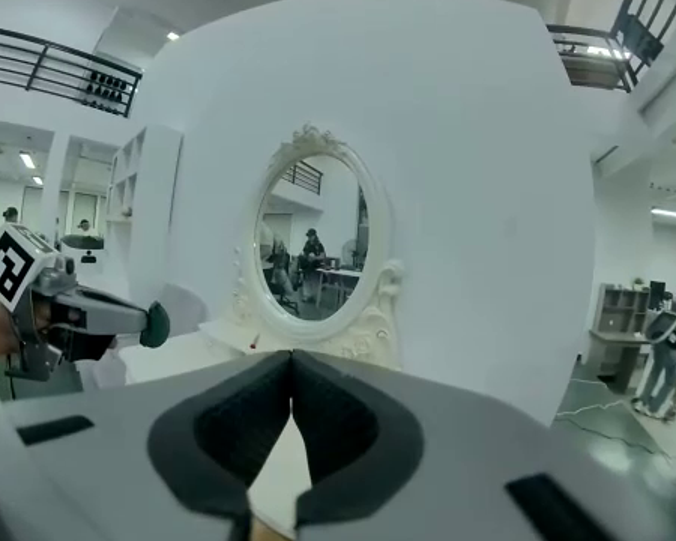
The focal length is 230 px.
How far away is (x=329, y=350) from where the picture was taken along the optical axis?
0.700 meters

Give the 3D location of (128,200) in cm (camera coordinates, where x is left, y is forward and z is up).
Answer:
(136.3, 105.6, 43.6)

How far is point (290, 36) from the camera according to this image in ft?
2.442

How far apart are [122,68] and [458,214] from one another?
15.870 ft

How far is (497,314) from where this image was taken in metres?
0.543

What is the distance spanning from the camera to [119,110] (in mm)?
1968

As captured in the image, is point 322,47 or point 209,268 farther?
point 209,268

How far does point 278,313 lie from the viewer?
2.635 ft

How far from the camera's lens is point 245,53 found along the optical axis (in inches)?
34.33

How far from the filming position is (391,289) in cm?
62.5

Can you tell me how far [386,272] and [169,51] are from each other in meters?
3.339

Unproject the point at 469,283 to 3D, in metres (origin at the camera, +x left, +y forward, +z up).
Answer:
(-0.339, 0.569, -0.038)

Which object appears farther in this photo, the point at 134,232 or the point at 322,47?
the point at 134,232

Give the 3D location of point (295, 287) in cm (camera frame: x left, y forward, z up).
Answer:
(14.9, 79.0, -6.2)

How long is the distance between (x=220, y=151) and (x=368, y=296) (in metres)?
1.003

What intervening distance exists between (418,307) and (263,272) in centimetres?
56.3

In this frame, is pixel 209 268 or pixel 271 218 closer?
pixel 271 218

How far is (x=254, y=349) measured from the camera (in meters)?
0.711

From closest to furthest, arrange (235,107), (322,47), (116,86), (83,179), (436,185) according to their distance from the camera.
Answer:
(436,185)
(322,47)
(235,107)
(116,86)
(83,179)

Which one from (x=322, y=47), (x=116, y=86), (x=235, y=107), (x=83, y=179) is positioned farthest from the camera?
(x=83, y=179)

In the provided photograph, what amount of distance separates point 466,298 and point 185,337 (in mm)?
1044

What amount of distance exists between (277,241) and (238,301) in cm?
30.0

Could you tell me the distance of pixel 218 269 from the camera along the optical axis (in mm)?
962
